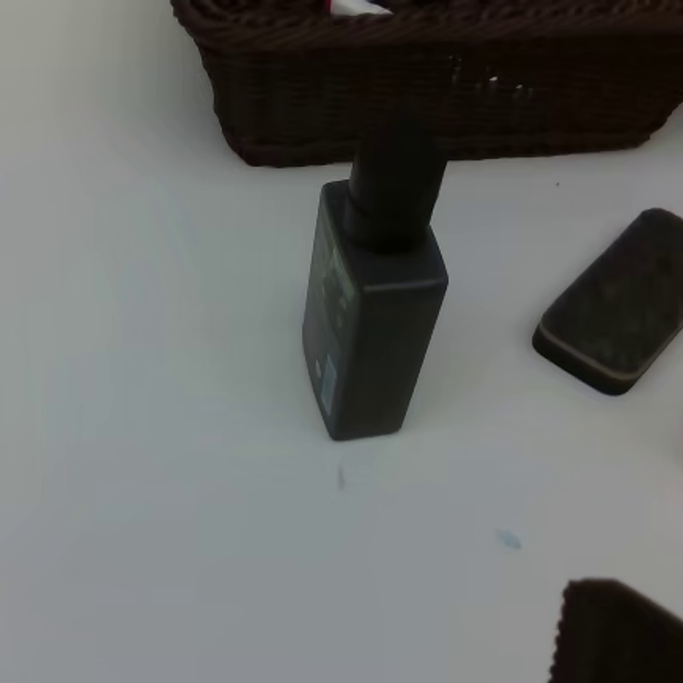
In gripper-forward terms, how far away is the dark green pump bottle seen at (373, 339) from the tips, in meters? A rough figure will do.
0.23 m
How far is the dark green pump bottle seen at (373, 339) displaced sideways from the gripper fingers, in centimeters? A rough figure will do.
right 6 cm
